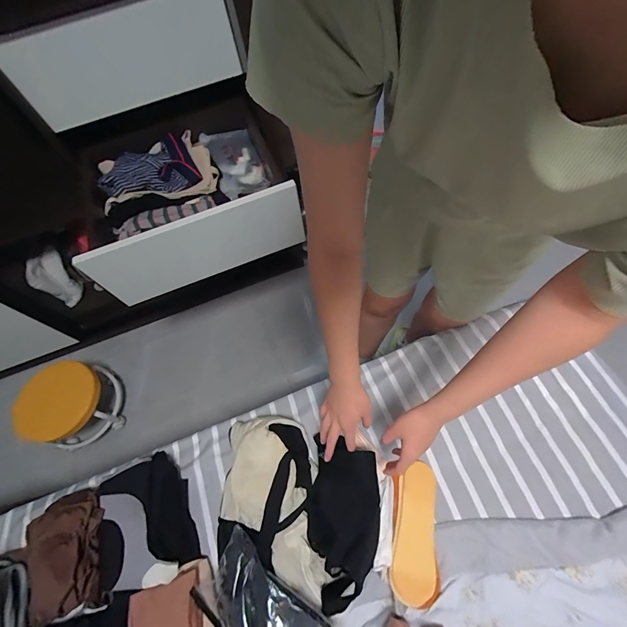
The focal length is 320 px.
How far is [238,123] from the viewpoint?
3.642 feet

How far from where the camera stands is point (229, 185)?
32.79 inches

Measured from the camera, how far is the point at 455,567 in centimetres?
53.6

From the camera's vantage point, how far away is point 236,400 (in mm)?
1223

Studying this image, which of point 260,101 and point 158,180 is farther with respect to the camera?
point 158,180

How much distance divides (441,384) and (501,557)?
29.6 cm

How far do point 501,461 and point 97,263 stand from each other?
35.09 inches

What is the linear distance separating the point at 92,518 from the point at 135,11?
3.411ft

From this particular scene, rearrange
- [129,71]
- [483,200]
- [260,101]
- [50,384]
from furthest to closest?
[50,384] > [129,71] > [483,200] > [260,101]

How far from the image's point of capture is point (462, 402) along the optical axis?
397mm

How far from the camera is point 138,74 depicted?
778mm

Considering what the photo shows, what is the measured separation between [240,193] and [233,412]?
2.627 ft

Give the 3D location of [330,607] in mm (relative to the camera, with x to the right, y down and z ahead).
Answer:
(26, 461, 505)

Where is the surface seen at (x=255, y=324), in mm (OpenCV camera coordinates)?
(-232, 43, 1283)

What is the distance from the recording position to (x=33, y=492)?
1.015m

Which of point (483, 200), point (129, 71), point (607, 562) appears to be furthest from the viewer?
point (129, 71)

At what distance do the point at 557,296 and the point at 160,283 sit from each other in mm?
767

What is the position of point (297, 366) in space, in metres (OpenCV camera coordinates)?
(-0.066, 0.219, 1.325)

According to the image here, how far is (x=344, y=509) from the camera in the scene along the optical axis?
0.528 meters

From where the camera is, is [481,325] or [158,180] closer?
[481,325]

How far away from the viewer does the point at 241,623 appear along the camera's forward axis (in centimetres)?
50.5

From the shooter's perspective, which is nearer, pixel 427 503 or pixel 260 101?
pixel 260 101

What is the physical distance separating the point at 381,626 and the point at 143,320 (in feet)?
4.207
